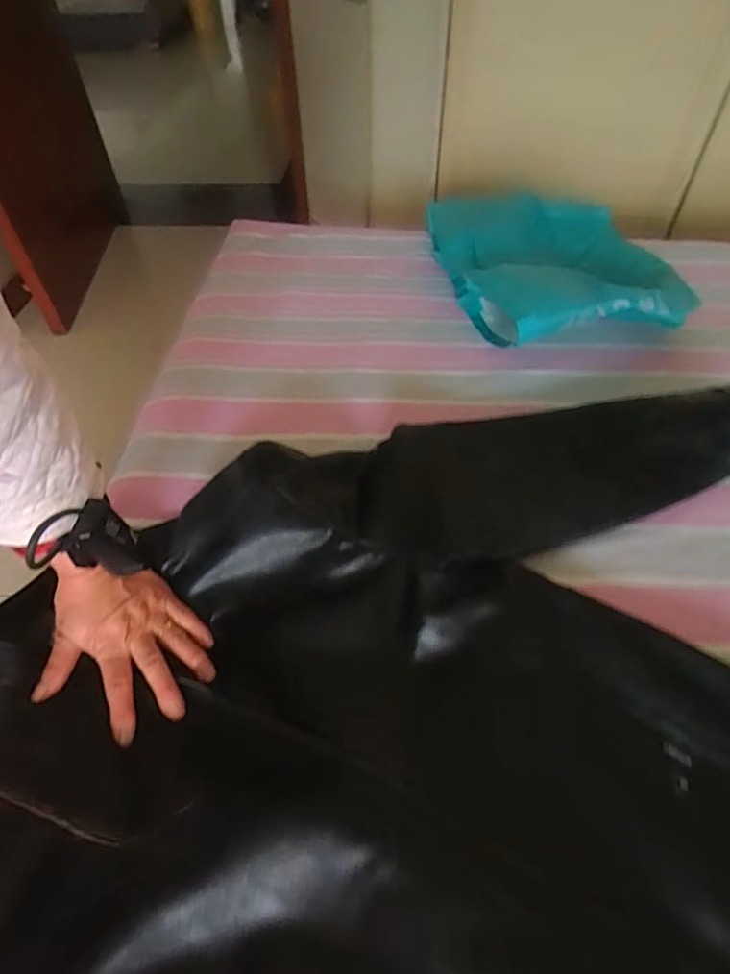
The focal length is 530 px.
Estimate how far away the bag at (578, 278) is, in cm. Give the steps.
Edges: (457, 301), (680, 276)
Actual size ≈ 33.8 cm
Size in the image = √((680 - 457)² + (301 - 276)²) = 224 px
Distance from the camera = focal length × actual size / size in the image = 530 × 33.8 / 224 = 80.0 cm
